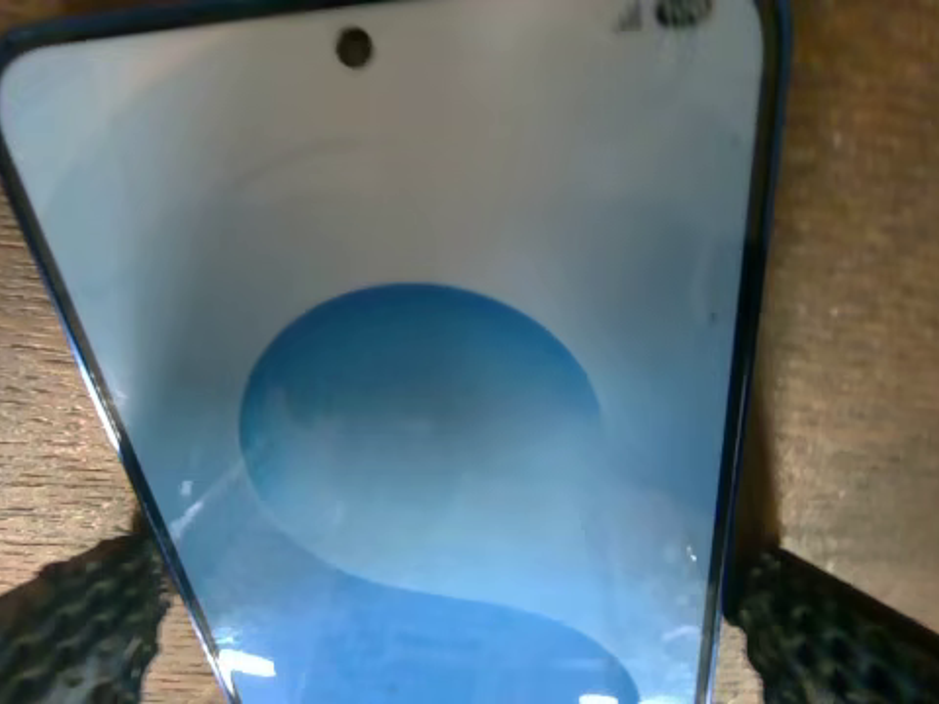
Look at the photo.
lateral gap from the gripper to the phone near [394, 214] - Left 0.6 cm
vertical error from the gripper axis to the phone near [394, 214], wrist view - Up 5.6 cm
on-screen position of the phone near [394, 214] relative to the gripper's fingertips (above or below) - Above
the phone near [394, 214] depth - 6.6 cm
